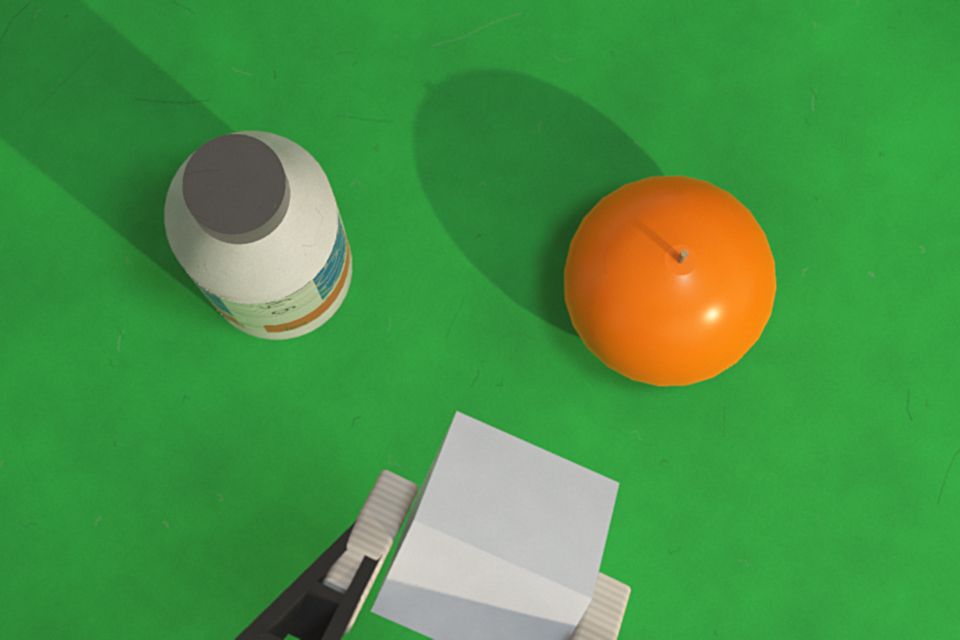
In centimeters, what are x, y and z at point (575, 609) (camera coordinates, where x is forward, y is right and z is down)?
(35.6, 2.0, 6.1)

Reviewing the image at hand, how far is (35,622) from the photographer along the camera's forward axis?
0.581 metres

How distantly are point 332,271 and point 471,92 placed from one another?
0.334 ft

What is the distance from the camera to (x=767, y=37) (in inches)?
24.41

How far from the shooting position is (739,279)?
1.780 feet

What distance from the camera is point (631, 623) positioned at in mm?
582

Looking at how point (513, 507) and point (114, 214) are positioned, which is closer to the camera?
point (513, 507)

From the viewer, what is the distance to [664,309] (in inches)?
21.20

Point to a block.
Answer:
[498, 541]

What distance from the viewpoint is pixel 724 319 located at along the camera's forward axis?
1.777ft

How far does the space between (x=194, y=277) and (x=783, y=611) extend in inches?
9.10

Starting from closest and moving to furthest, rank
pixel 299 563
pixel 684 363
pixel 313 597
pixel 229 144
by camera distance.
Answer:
pixel 313 597
pixel 229 144
pixel 684 363
pixel 299 563

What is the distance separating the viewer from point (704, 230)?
0.542 m

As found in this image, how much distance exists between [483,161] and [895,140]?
0.149 m

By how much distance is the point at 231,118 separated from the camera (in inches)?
24.16

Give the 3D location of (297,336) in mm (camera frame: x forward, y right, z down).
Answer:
(599, -64, 6)

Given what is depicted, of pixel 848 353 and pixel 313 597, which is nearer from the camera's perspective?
pixel 313 597

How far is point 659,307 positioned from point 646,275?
1.1cm
